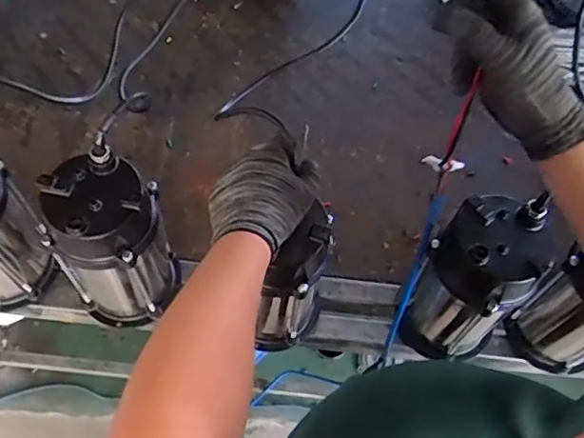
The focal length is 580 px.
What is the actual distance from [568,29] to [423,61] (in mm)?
297

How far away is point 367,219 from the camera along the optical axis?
924 mm

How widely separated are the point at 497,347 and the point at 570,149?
1.365ft

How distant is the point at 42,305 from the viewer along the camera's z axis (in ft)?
2.727

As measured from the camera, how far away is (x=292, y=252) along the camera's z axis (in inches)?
24.29

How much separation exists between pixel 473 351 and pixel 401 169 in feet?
1.052

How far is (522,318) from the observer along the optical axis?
0.813 meters

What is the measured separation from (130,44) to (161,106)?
15.5cm

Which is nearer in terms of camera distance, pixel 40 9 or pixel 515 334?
pixel 515 334

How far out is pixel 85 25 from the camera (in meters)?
1.085

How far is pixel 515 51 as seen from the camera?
0.482 m

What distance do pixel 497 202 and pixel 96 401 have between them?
4.063 ft

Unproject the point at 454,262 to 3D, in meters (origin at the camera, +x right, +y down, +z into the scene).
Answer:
(0.187, 0.050, 0.667)

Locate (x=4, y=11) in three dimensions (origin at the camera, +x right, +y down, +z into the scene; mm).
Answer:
(-551, -396, 1109)

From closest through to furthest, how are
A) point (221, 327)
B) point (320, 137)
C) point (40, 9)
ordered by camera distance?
point (221, 327) < point (320, 137) < point (40, 9)

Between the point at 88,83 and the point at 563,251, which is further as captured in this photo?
the point at 88,83

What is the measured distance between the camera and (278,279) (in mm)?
633

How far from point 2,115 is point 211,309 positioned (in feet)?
2.393

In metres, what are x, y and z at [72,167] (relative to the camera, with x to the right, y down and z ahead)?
(-0.244, -0.058, 0.643)

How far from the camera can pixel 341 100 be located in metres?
1.049

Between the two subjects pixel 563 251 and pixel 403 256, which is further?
pixel 403 256

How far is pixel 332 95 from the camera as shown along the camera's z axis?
1.055 metres

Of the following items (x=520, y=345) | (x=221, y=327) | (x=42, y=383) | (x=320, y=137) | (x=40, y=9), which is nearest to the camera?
(x=221, y=327)
